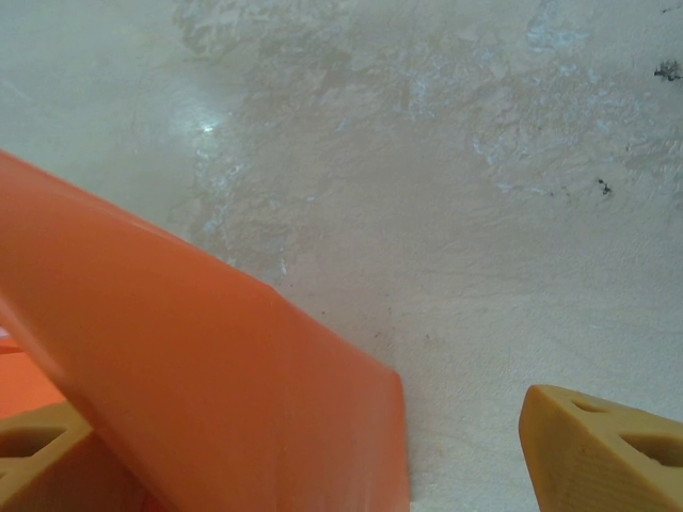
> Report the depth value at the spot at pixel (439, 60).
I'd estimate 26.3 cm.
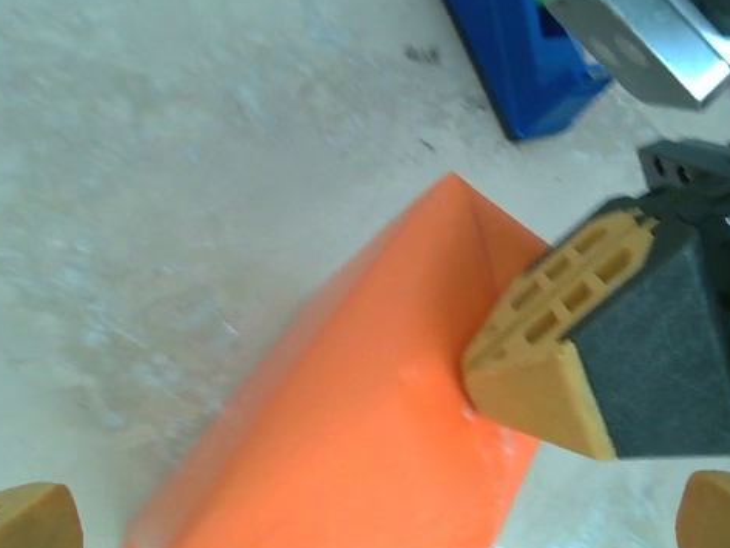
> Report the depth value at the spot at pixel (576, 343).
I'd estimate 13.9 cm.
